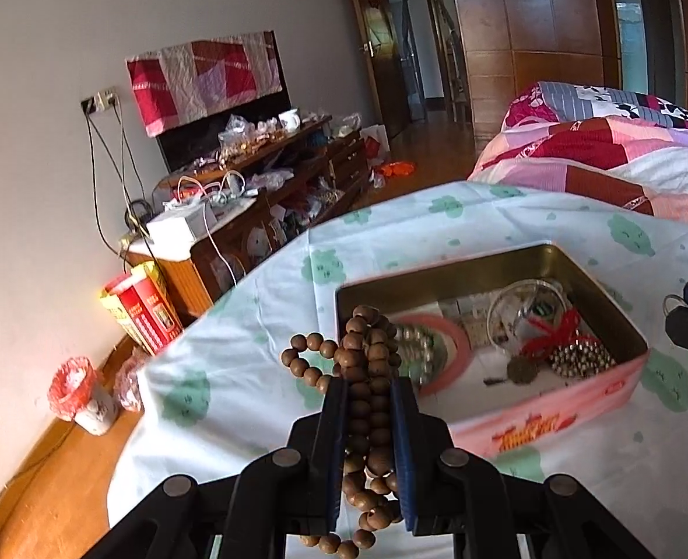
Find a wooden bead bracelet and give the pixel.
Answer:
(365,360)

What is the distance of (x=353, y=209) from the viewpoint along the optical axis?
6.669 ft

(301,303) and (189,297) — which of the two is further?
(189,297)

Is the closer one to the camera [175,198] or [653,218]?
[653,218]

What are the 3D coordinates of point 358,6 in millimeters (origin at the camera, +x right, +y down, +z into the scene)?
(82, -2433, 2509)

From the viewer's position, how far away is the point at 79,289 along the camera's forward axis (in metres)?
1.14

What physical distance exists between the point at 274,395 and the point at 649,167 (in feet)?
2.74

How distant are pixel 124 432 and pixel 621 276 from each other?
1.39 metres

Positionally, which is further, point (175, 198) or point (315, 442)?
point (175, 198)

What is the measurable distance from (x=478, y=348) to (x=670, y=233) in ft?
0.97

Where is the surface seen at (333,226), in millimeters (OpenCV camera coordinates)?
(-14, -69, 471)

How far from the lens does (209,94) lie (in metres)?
1.39

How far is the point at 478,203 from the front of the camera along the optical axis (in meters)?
0.44

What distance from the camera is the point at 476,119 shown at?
2.81 meters

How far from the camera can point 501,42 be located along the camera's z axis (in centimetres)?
227.5

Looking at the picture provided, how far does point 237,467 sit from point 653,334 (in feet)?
1.10

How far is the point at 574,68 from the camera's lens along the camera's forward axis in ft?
6.85

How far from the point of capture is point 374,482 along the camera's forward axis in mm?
100

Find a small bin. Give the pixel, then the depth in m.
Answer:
(80, 401), 0.916 m
